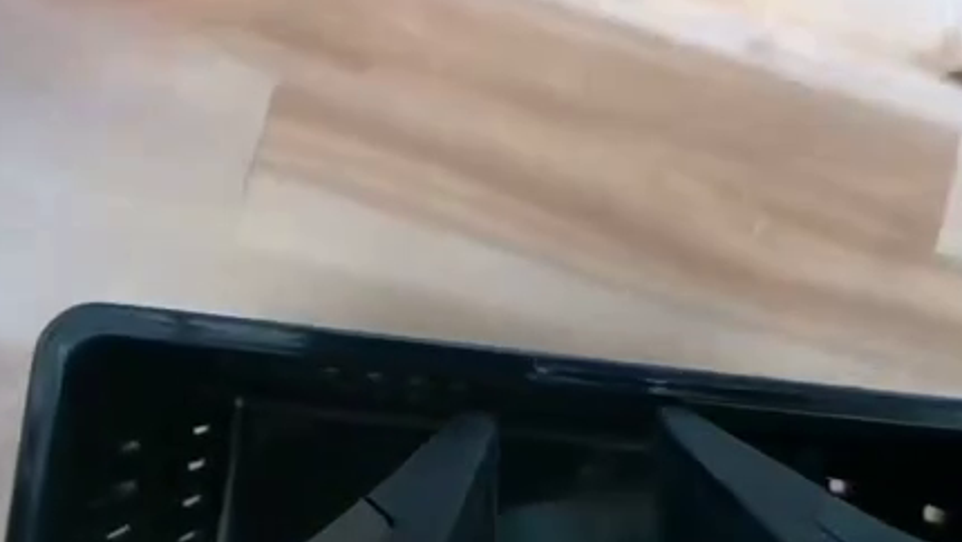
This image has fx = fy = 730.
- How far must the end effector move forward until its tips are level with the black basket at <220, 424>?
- 38mm
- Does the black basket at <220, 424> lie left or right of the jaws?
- left
